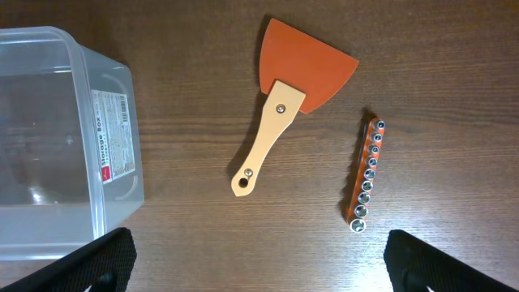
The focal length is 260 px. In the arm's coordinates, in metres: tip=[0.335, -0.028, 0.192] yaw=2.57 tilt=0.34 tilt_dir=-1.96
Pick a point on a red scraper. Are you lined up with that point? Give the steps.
Red scraper: at (306, 69)
Where the gripper would land: (269, 159)
Error right in the image ≈ 0.038 m
Error up in the image ≈ 0.096 m
Image right, in the arm's axes = (cos(yaw), sin(yaw)) = (cos(2.57), sin(2.57)) = (-0.841, 0.541)
Image up, in the arm's axes = (-sin(yaw), cos(yaw)) = (-0.541, -0.841)
Move = error right × image right + error up × image up = 0.038 × (-0.841, 0.541) + 0.096 × (-0.541, -0.841) = (-0.084, -0.060) m
Target = tip + move = (0.335, -0.028) + (-0.084, -0.060) = (0.251, -0.088) m
Length of the move = √((-0.084)² + (-0.060)²) = 0.103 m
Lined up (within 0.02 m)? 0.103 ≥ 0.02, so no
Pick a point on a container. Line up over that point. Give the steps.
Container: at (73, 190)
Where the gripper would land: (269, 159)
Error right in the image ≈ -0.238 m
Error up in the image ≈ -0.044 m
Image right, in the arm's axes = (cos(yaw), sin(yaw)) = (cos(2.57), sin(2.57)) = (-0.841, 0.541)
Image up, in the arm's axes = (-sin(yaw), cos(yaw)) = (-0.541, -0.841)
Move = error right × image right + error up × image up = -0.238 × (-0.841, 0.541) + (-0.044) × (-0.541, -0.841) = (0.224, -0.092) m
Target = tip + move = (0.335, -0.028) + (0.224, -0.092) = (0.559, -0.120) m
Length of the move = √(0.224² + (-0.092)²) = 0.242 m
Lined up already (within 0.02 m)? 0.242 ≥ 0.02, so no
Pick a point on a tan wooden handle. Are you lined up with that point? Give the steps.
Tan wooden handle: at (285, 98)
Where the gripper would land: (269, 159)
Error right in the image ≈ 0.017 m
Error up in the image ≈ 0.066 m
Image right, in the arm's axes = (cos(yaw), sin(yaw)) = (cos(2.57), sin(2.57)) = (-0.841, 0.541)
Image up, in the arm's axes = (-sin(yaw), cos(yaw)) = (-0.541, -0.841)
Move = error right × image right + error up × image up = 0.017 × (-0.841, 0.541) + 0.066 × (-0.541, -0.841) = (-0.050, -0.046) m
Target = tip + move = (0.335, -0.028) + (-0.050, -0.046) = (0.285, -0.074) m
Length of the move = √((-0.050)² + (-0.046)²) = 0.068 m
Lined up (within 0.02 m)? 0.068 ≥ 0.02, so no
